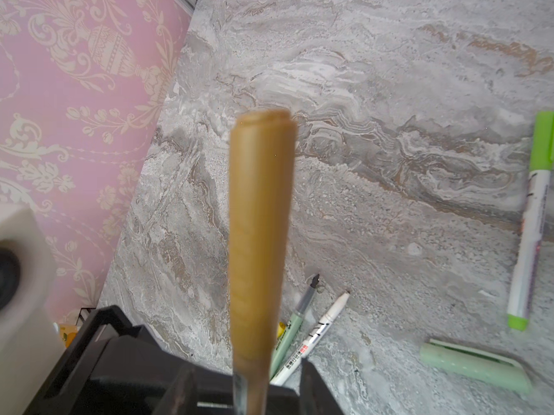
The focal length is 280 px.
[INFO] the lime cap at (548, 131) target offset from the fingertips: 205 millimeters right, then 52 millimeters up, then 129 millimeters forward
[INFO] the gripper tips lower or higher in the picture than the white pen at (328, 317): lower
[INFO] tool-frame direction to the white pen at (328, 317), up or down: down
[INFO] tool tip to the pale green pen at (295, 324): 196 millimeters
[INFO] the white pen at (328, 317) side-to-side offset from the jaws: 78 millimeters right
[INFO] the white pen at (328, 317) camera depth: 259 millimeters
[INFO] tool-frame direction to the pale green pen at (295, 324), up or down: down
